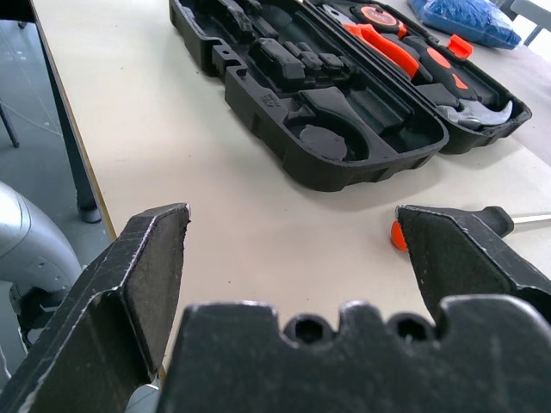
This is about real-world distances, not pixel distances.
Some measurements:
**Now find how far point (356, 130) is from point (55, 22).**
Roughly 241 millimeters

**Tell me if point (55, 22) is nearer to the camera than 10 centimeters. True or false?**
False

